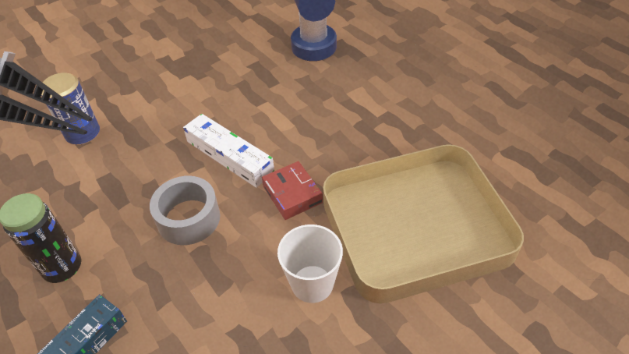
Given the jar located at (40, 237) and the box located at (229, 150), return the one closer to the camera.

Between the jar located at (40, 237) and the box located at (229, 150), the one that comes first in depth is the jar.

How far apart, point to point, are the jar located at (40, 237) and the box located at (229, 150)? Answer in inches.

Straight-line distance, the jar located at (40, 237) to the box located at (229, 150): 13 inches.

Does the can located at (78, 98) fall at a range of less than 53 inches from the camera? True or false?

True.

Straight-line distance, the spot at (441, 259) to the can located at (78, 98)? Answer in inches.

From the spot at (441, 259) to the can located at (78, 98) it is 26 inches.

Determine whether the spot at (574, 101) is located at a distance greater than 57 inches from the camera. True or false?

False.

